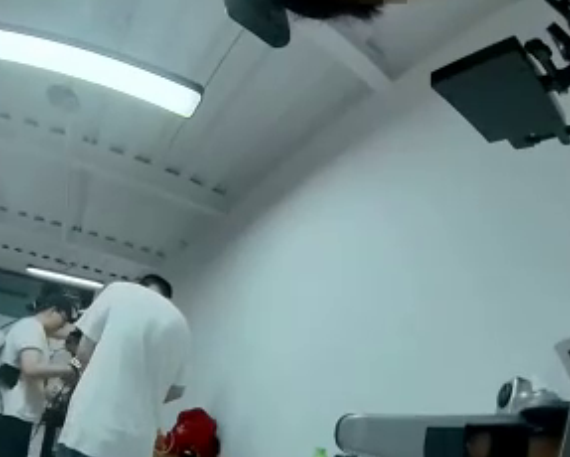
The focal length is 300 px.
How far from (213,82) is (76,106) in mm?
830

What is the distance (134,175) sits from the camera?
2.407m

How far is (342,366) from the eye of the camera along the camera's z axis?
45.03 inches

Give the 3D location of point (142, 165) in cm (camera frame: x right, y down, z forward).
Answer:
(-118.4, -58.8, 247.9)

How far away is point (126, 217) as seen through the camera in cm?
331.1

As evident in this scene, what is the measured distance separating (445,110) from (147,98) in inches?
53.91

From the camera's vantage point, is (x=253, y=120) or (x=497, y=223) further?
(x=253, y=120)

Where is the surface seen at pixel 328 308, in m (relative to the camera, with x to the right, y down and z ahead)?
(0.206, 0.355, 1.353)

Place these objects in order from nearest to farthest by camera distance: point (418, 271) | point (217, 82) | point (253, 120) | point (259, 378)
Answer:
point (418, 271)
point (259, 378)
point (217, 82)
point (253, 120)

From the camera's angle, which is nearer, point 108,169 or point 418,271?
point 418,271

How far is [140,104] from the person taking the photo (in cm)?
200.4

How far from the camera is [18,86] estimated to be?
1684mm

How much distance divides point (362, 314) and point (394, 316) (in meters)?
0.148

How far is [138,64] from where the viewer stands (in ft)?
4.396

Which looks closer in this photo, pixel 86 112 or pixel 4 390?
pixel 4 390

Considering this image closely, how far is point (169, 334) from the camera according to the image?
3.606 ft

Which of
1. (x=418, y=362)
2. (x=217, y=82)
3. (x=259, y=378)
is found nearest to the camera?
(x=418, y=362)

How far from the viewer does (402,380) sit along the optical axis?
0.928 meters

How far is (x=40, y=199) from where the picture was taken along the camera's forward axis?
289.1cm

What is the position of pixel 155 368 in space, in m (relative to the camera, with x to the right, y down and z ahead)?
(-0.503, 0.534, 1.017)

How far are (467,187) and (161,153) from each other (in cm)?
218.3

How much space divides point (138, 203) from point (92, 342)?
7.675 ft

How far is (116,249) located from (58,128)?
2.126 m
